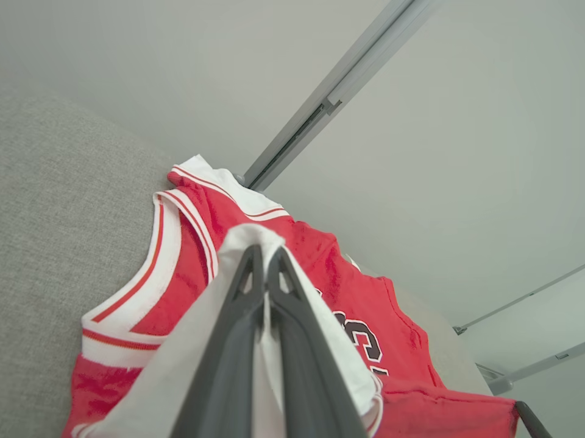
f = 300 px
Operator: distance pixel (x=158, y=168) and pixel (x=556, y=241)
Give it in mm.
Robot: Pixel (x=158, y=168) and pixel (x=556, y=241) are 1133 mm apart.
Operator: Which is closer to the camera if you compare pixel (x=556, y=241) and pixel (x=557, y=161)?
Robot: The nearer to the camera, of pixel (x=556, y=241) and pixel (x=557, y=161), is pixel (x=557, y=161).
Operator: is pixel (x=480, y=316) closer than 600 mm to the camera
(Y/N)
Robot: N.
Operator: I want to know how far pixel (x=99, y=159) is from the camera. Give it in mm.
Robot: Seen from the camera, pixel (x=99, y=159) lies at a depth of 247 mm.
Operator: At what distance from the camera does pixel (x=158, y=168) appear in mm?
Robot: The depth of pixel (x=158, y=168) is 300 mm.
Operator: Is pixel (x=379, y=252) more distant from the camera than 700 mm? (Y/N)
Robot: Y.
